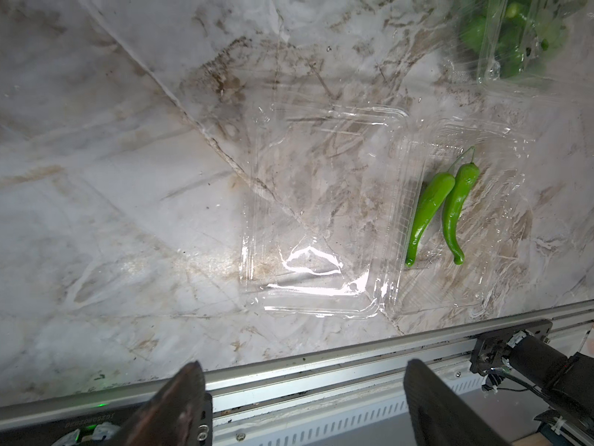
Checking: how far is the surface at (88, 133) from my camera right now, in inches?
Approx. 6.8 inches
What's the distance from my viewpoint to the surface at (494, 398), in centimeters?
Approx. 47.6 centimeters
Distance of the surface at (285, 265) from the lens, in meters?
Approx. 0.245 meters
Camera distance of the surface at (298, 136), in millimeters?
Approx. 216 millimeters
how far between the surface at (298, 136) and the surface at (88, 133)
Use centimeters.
Approx. 14.6 centimeters
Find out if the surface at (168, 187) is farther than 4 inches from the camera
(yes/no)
Yes
